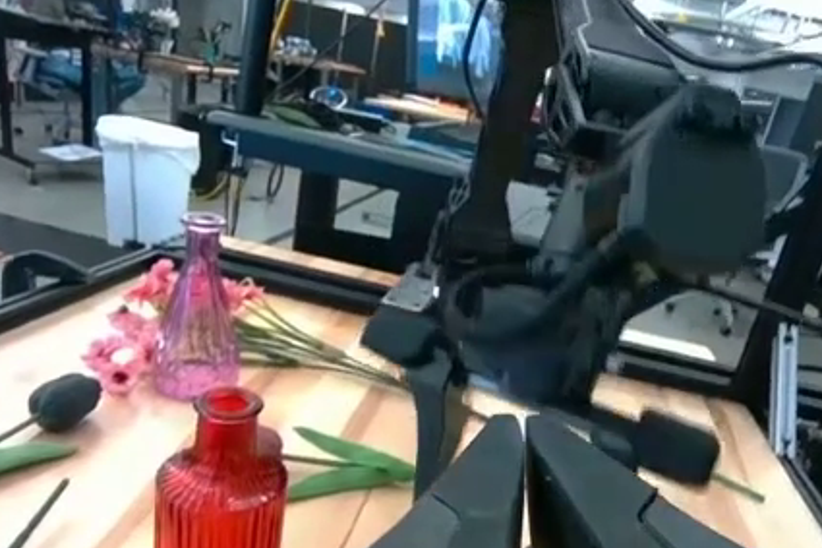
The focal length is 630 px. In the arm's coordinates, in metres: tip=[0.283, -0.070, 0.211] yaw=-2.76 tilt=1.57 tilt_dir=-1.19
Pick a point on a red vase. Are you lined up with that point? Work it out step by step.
Red vase: at (223, 477)
Going straight down, the gripper lands: below the picture
Offset right in the picture ≈ -0.089 m
Offset up in the picture ≈ 0.130 m
Picture right, in the arm's axes = (cos(yaw), sin(yaw)) = (cos(-2.76), sin(-2.76)) = (-0.928, -0.372)
Picture up, in the arm's axes = (-sin(yaw), cos(yaw)) = (0.372, -0.928)
Move = offset right · picture right + offset up · picture up = -0.089 · (-0.928, -0.372) + 0.130 · (0.372, -0.928) = (0.131, -0.088) m
Goal = tip + move = (0.283, -0.070) + (0.131, -0.088) = (0.414, -0.158) m
Distance to move = √(0.131² + (-0.088)²) = 0.158 m
Lined up (within 0.02 m)? 0.158 ≥ 0.02, so no
